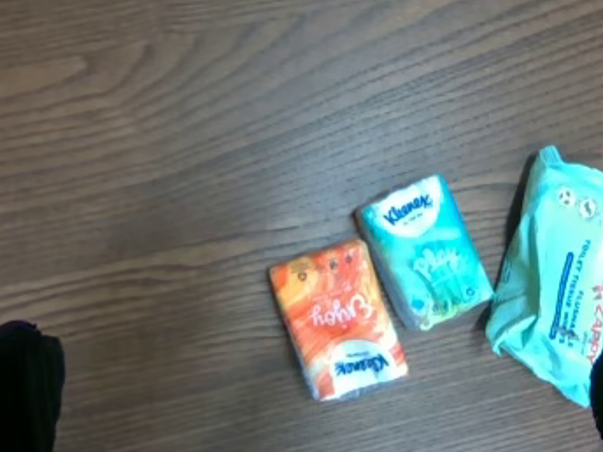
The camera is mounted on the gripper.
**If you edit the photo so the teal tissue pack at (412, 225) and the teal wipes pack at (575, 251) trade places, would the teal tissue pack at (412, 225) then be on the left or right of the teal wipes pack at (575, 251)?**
right

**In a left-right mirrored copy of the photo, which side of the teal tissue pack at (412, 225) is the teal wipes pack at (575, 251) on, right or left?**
left

